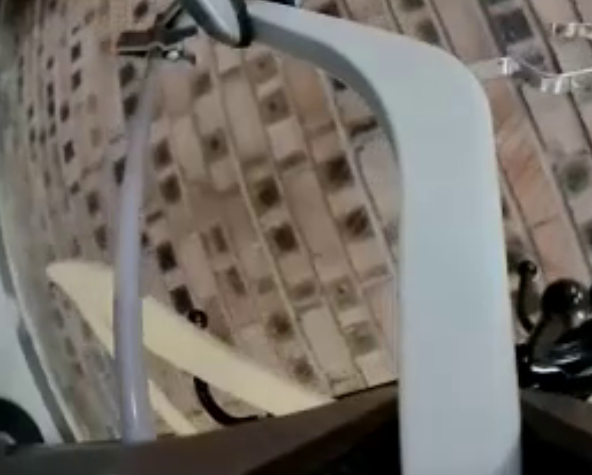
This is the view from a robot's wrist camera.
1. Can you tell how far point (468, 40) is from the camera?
approx. 38 cm
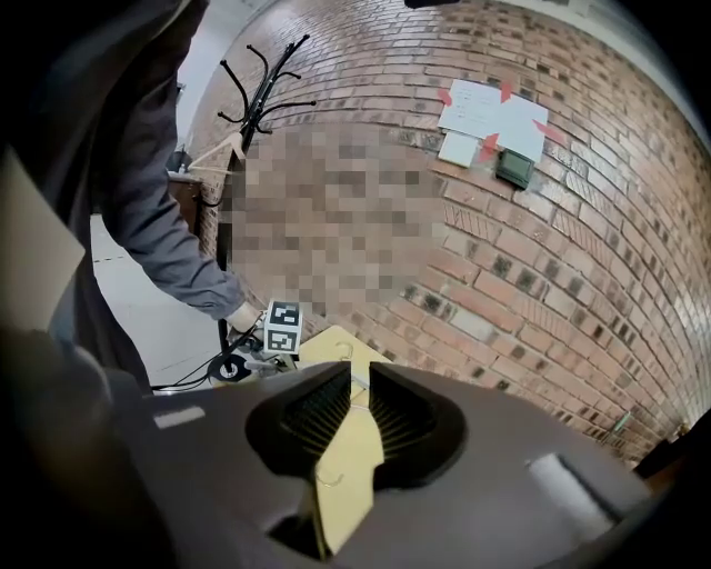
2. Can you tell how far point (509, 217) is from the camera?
approx. 32 cm
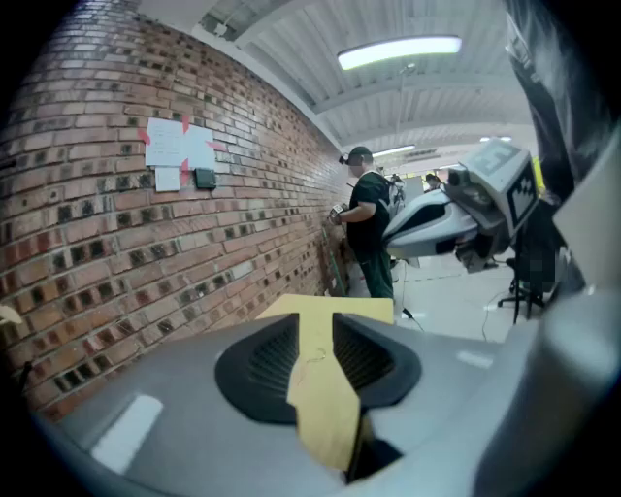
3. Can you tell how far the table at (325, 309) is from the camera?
approx. 64 cm
